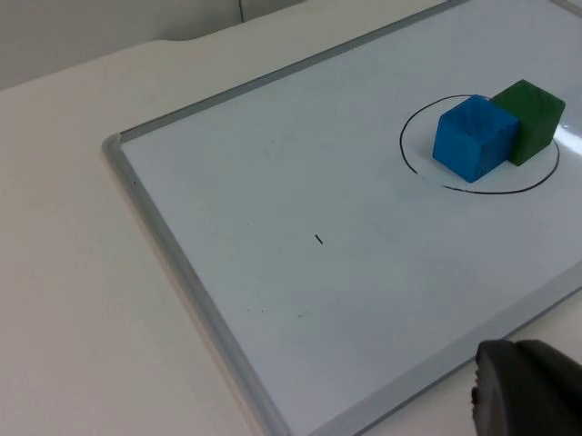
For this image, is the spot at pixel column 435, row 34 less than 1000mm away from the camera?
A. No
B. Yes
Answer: B
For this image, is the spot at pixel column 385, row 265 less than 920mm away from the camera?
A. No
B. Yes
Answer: B
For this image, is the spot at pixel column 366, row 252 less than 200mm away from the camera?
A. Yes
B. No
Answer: B
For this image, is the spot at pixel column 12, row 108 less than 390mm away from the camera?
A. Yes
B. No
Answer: B
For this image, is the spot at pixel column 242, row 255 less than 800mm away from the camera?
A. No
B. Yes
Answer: B
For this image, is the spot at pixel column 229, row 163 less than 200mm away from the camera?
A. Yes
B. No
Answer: B
